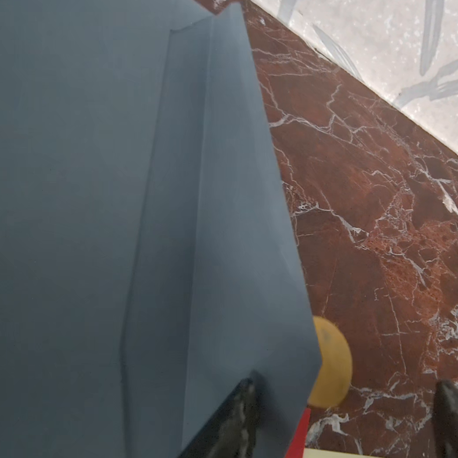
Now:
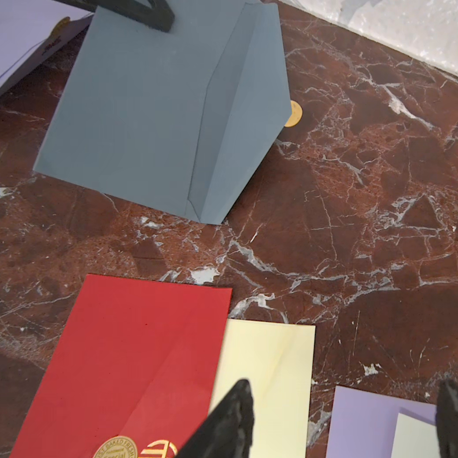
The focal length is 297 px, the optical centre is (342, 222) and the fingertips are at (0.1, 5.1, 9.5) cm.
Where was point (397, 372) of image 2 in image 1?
out of view
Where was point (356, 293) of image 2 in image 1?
[425, 416]
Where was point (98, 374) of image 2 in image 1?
out of view
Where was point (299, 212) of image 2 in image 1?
[369, 313]
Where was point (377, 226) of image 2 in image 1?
[440, 336]
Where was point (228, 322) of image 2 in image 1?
[304, 453]
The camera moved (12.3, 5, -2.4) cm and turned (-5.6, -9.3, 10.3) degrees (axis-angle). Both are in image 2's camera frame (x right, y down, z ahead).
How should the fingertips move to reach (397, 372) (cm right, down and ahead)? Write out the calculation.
Match in image 1: out of view, so can't triangulate
Depth ≈ 25.3 cm
Right of the camera ≈ 4.7 cm
Down from the camera ≈ 11.9 cm
From the fingertips = (right, down, depth) - fingertips = (4.7, 11.9, 25.3) - (0.1, 5.1, 9.5) = (4.6, 6.8, 15.8) cm
Between the fingers? no
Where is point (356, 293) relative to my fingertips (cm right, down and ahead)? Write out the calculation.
Match in image 1: (425, 416)
Lens distortion: small
Corrected for the turn = (425, 416) rotated by (5.6, 9.3, -10.3) degrees = (506, 367)
Disparity in x = 506 - 356 = 150 px
Pixels from centre = 506 - 342 = 164 px
Depth = (focal length * move right - pixels from centre * move ahead) / disparity = (297 * 12.3 - 164 * (-2.4)) / 150 = (3653.1 - (-393.6)) / 150 = 4046.7 / 150 = 27.0 cm
Right of the camera ≈ 1.2 cm
Down from the camera ≈ 6.0 cm
From the fingertips = (right, down, depth) - fingertips = (1.2, 6.0, 27.0) - (0.1, 5.1, 9.5) = (1.1, 0.9, 17.5) cm
Between the fingers? no
